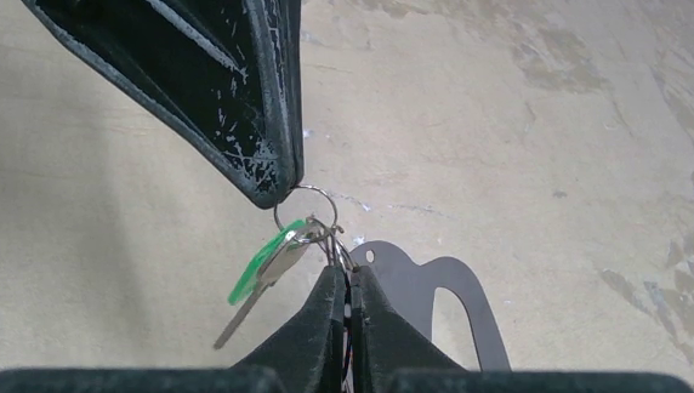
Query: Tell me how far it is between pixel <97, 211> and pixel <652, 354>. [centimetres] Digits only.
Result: 27.9
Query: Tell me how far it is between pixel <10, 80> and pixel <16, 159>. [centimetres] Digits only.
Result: 5.0
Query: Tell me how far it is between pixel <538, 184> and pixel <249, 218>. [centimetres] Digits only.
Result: 17.4
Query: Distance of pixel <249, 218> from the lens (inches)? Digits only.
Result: 9.9
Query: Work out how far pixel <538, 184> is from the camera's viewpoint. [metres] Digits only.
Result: 0.315
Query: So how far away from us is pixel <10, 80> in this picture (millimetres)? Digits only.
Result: 263
